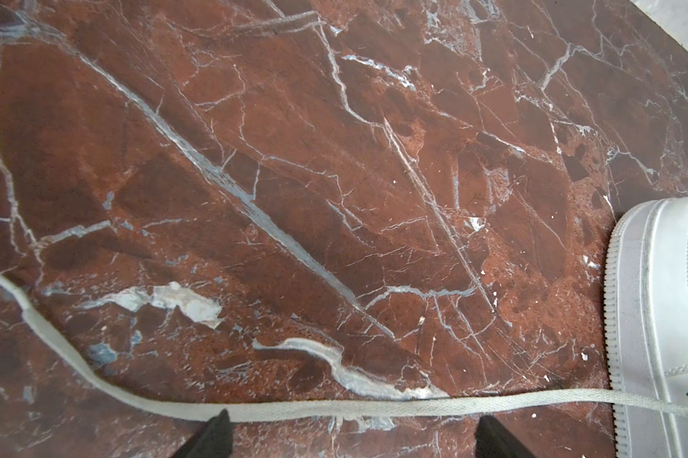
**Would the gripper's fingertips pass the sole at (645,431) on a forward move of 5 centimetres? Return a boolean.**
false

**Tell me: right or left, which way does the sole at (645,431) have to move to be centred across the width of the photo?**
left

